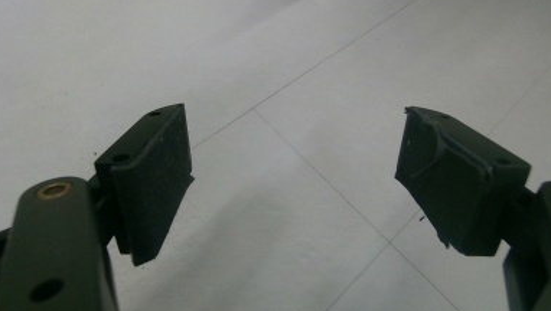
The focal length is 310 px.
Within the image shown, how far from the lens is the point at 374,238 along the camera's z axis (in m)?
0.136

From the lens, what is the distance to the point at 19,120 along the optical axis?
0.506 feet

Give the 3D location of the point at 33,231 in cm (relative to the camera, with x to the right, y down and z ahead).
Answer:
(-4.7, 1.5, 6.0)

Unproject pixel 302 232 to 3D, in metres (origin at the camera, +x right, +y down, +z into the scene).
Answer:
(0.012, 0.033, 0.135)

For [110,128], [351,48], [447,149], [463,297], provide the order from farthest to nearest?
[351,48] → [110,128] → [463,297] → [447,149]

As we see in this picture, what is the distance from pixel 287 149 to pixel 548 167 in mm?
131

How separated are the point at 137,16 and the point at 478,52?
21.2 centimetres

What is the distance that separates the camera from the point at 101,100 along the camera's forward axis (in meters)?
0.163

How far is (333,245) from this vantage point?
0.438 feet

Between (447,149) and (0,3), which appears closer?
(447,149)

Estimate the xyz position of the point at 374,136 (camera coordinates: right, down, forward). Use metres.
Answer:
(0.051, -0.010, 0.160)

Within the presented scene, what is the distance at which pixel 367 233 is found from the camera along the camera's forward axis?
0.136m

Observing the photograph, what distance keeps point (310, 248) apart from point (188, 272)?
51 millimetres

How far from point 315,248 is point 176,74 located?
11.8 centimetres

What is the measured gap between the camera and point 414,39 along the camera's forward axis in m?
0.194

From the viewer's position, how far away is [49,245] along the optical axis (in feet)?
0.188

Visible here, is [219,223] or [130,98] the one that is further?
[130,98]

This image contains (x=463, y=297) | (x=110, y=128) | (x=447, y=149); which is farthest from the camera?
(x=110, y=128)

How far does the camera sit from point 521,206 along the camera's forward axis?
7.3 cm

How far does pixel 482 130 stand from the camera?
6.47 inches

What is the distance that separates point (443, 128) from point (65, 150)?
0.522 ft

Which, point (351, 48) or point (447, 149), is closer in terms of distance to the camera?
point (447, 149)

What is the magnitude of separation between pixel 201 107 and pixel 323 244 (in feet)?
0.302
